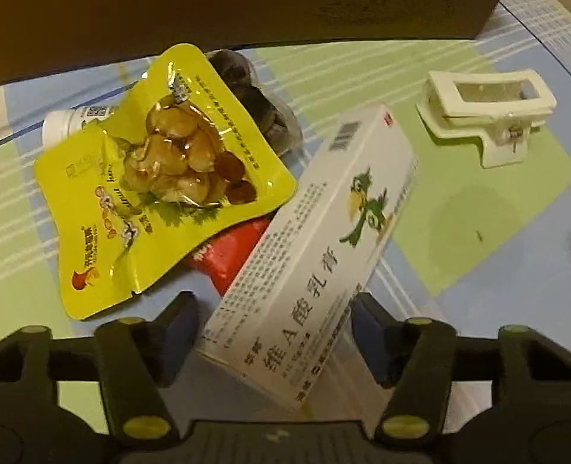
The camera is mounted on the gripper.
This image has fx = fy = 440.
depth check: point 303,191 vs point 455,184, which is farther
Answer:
Point 455,184
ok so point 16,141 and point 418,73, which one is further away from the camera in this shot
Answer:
Point 418,73
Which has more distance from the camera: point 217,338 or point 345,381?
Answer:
Point 345,381
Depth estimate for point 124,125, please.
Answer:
Approx. 16.4 cm
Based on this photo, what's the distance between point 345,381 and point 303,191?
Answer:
Approx. 8.1 cm
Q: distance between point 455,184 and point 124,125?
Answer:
Approx. 16.5 cm
